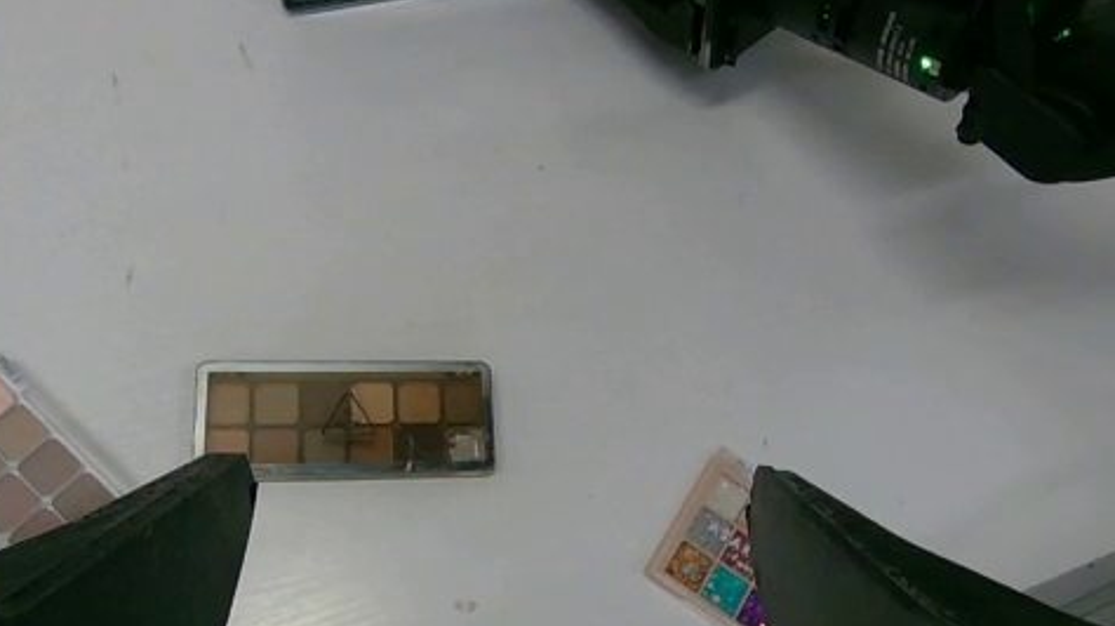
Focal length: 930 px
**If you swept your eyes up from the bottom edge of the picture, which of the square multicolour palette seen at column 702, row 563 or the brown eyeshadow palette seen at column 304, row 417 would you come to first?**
the square multicolour palette

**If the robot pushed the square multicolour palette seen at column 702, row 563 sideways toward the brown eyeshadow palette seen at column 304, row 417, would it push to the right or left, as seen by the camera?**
left

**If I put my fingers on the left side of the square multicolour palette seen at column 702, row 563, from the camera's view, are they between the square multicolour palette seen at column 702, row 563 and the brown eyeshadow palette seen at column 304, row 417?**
yes

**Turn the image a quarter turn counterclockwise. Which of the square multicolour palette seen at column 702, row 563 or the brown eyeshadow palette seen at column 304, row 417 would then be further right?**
the square multicolour palette

